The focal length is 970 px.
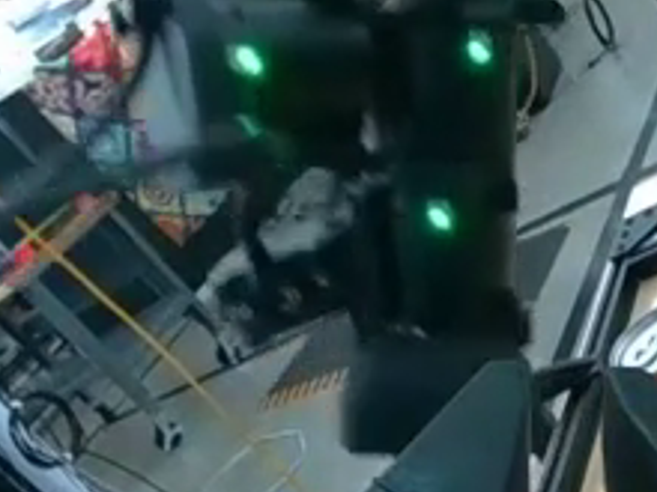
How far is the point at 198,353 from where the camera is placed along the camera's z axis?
4784 mm

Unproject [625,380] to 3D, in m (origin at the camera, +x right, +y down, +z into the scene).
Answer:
(0.031, 0.014, 0.098)

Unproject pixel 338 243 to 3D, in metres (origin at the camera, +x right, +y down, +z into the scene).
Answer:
(0.005, -0.001, 0.359)

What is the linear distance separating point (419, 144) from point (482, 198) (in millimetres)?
30

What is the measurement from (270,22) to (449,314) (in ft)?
0.396

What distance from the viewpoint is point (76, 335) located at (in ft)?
14.360

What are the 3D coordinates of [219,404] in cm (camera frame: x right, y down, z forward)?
(-44.3, 67.0, 422.2)

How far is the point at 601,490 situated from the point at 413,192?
0.328 m

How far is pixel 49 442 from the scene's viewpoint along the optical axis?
11.576 ft

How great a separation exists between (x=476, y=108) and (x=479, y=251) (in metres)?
0.052

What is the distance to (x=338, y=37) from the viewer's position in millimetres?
320

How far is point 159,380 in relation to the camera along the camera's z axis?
4.601 m

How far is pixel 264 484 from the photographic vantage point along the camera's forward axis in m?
3.248

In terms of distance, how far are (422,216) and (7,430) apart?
3291mm

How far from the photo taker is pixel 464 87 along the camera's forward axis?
334 millimetres

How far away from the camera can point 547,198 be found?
3.511 meters

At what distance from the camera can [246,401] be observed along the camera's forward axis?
4017mm
